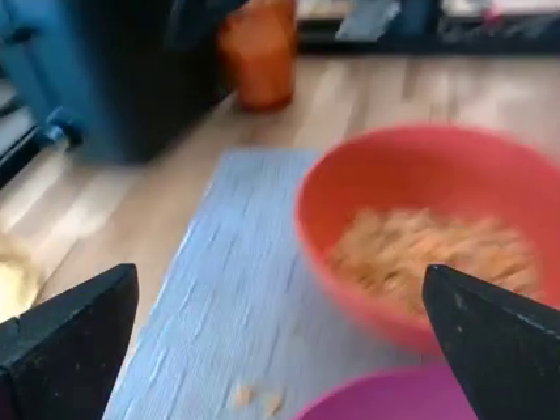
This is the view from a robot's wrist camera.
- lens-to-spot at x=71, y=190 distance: 384 millimeters
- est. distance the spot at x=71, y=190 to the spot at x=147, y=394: 224 millimeters
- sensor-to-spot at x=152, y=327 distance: 273 millimeters
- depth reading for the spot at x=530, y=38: 453 millimeters
